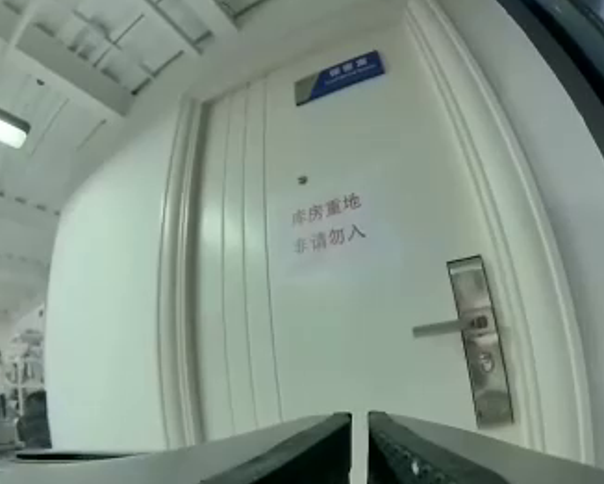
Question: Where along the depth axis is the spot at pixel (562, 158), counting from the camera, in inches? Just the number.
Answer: 16.5

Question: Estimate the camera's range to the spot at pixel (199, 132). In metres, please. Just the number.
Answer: 1.068

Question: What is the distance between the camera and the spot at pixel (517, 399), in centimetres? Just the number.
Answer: 35.3

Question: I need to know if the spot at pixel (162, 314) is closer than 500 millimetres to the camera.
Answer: No.

